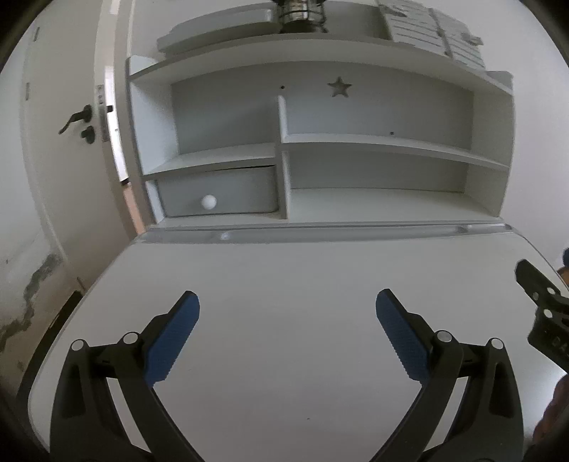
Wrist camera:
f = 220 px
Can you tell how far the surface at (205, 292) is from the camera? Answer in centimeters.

26.0

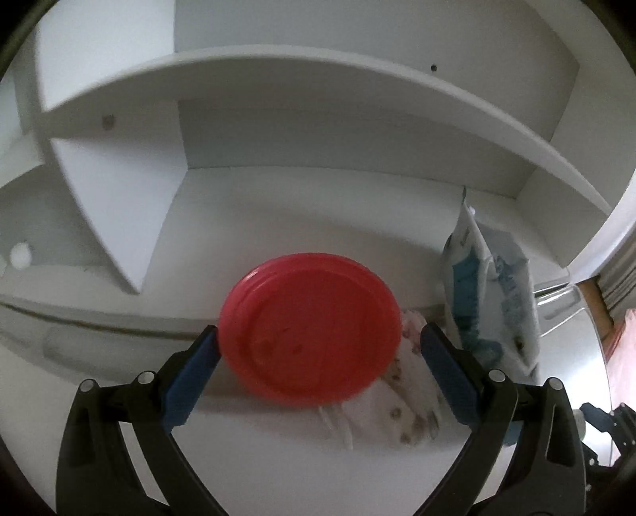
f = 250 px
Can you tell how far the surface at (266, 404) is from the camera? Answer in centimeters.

11.1

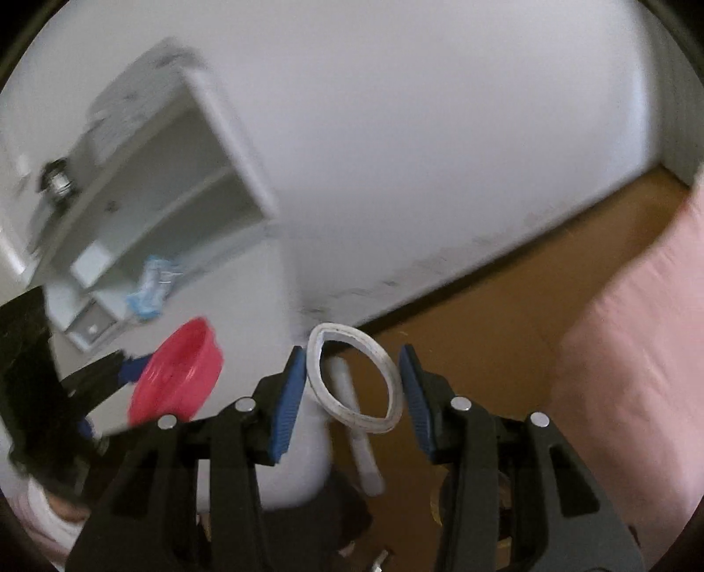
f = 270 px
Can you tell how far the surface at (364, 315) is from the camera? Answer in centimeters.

105.1

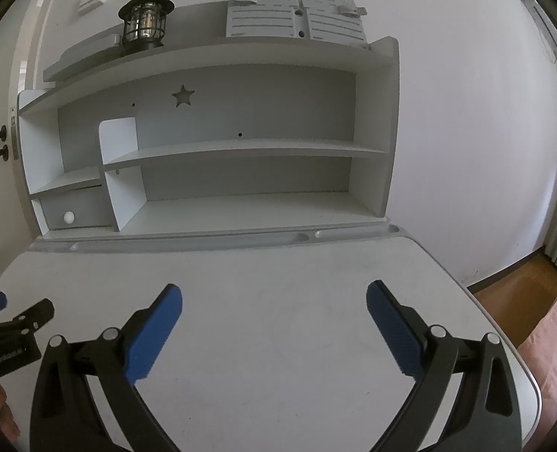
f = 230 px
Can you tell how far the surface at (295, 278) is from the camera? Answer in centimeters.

29.5

